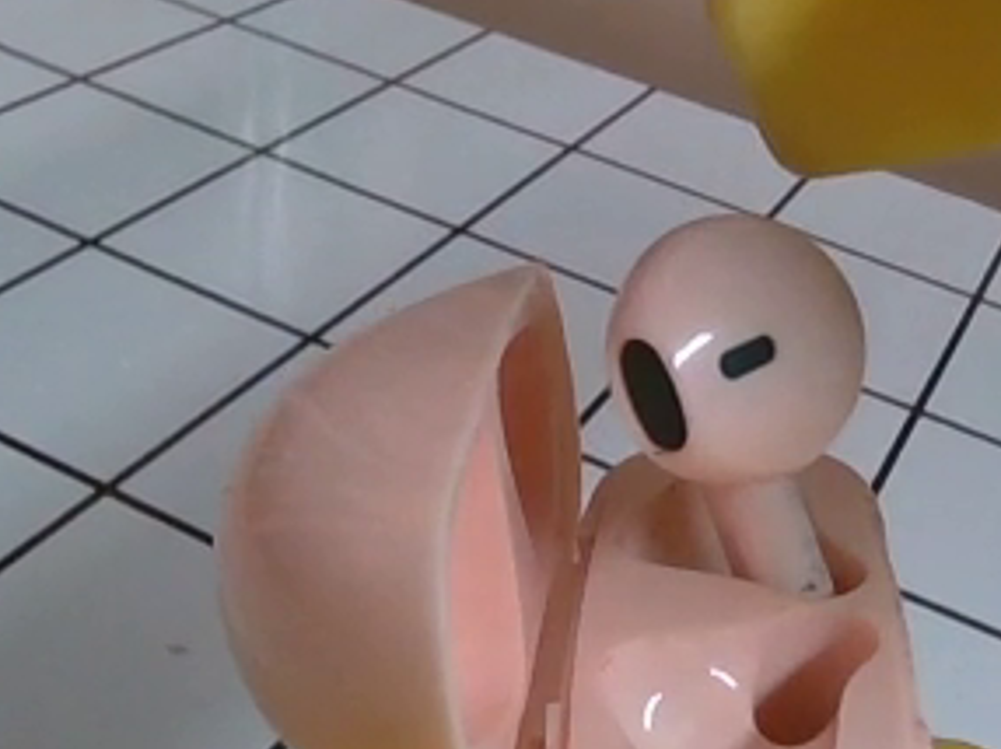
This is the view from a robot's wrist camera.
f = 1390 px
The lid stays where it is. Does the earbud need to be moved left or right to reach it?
Left.

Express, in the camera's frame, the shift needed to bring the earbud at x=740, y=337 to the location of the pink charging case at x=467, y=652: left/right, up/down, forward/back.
Left 1.3 centimetres, down 1.5 centimetres, back 1.0 centimetres.

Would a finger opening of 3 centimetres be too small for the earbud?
No.

